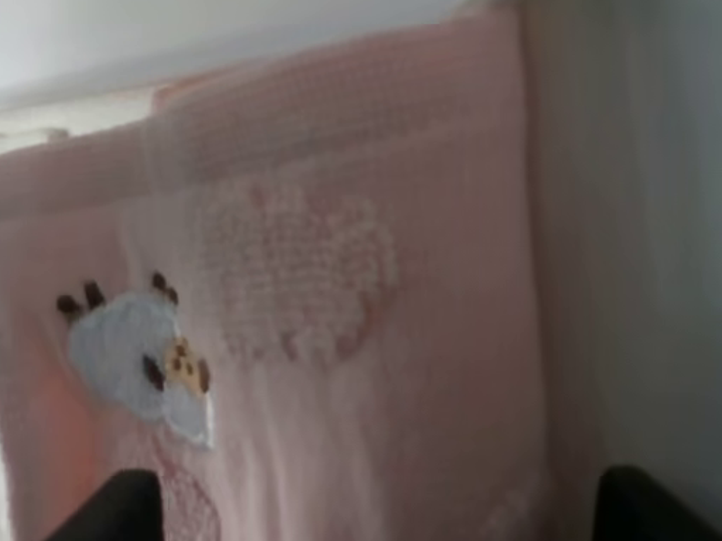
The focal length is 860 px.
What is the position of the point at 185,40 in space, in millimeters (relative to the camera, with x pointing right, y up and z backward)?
(-43, 56, -210)

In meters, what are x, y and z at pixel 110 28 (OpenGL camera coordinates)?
(-0.068, 0.066, -0.235)

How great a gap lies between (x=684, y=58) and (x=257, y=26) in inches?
4.15

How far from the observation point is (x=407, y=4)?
0.504ft

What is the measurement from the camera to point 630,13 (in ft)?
0.368

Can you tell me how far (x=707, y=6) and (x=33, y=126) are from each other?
0.777 feet

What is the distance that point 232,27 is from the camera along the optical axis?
0.195m

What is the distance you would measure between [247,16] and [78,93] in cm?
8.9

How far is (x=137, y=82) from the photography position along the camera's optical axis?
0.755ft

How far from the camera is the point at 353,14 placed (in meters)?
0.165

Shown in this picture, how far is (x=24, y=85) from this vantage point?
28.6 cm

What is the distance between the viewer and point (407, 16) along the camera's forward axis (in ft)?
0.505

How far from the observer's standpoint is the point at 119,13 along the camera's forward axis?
23.0 cm

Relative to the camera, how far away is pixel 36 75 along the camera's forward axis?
278 millimetres

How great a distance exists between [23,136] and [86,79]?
0.188ft

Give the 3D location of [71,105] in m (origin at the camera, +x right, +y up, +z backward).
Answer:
(-0.088, 0.050, -0.263)
